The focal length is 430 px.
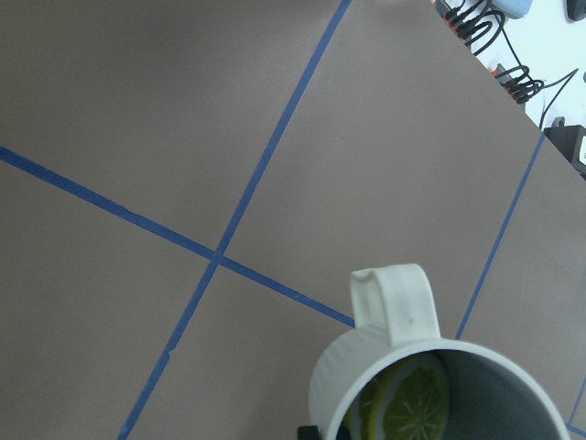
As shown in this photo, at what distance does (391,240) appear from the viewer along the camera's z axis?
54.7cm

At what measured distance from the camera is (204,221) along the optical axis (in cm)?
42.6

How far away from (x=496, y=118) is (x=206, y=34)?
17.20 inches

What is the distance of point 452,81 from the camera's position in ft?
1.874

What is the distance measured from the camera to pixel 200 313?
433mm

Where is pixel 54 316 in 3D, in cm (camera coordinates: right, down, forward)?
(-20.7, 8.2, 36.9)

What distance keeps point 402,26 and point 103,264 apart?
1.426 feet

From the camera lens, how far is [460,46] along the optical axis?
57.1 cm

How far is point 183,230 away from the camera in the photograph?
0.416m

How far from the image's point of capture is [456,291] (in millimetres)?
617

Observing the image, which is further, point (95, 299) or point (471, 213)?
point (471, 213)

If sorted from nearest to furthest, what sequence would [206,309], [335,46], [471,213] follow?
[206,309], [335,46], [471,213]

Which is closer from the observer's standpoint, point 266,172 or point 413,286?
point 413,286

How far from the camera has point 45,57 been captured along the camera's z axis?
0.347 metres

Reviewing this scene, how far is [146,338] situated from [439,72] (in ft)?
1.562

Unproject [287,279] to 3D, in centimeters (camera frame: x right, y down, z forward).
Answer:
(-0.6, 6.4, 47.8)

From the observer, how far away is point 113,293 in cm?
39.0

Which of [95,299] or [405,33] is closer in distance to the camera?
[95,299]

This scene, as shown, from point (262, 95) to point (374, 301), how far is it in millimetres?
296

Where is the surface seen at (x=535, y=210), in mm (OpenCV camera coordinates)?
(392, -20, 689)

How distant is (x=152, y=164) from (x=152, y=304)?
0.133 metres

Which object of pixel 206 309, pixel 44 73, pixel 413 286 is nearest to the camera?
pixel 413 286

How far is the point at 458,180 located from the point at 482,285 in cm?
17.1
